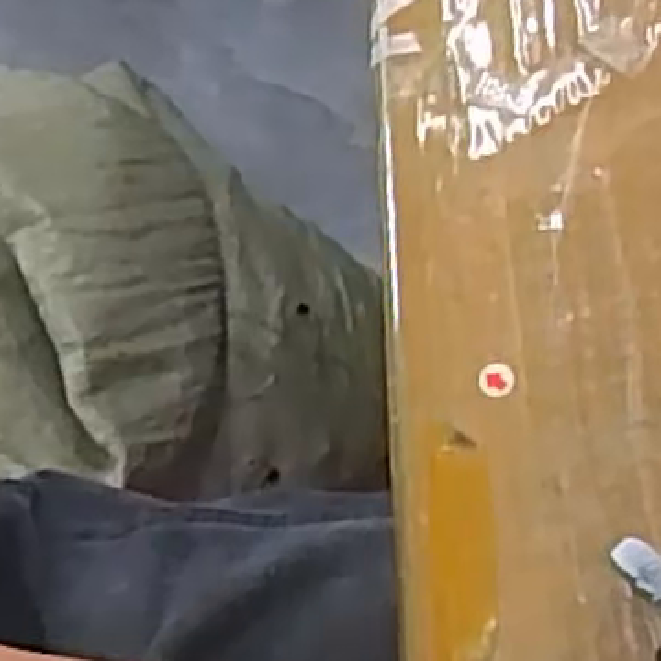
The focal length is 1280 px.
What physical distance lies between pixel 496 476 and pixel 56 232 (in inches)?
22.32

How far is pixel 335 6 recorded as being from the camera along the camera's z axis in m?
1.269

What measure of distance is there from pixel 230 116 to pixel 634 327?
1.050 m

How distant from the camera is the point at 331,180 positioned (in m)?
1.213

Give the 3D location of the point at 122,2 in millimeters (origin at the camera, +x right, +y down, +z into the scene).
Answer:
(-214, -335, 1303)

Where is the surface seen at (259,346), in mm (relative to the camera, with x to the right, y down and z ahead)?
(-46, 9, 860)

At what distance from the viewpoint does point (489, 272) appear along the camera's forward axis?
22.7 cm

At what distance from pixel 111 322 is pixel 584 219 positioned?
0.551 m

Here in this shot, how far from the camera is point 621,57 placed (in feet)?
0.791

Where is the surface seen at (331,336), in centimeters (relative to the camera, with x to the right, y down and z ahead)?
(0.1, 0.3, 91.1)

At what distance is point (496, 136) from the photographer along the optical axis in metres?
0.239

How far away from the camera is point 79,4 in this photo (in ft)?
4.282

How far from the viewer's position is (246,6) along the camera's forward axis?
1268 millimetres

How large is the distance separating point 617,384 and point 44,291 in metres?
0.569

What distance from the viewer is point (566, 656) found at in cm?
20.0

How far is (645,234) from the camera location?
0.226m

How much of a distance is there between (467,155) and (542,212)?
0.062ft

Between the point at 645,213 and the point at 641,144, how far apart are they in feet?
0.050
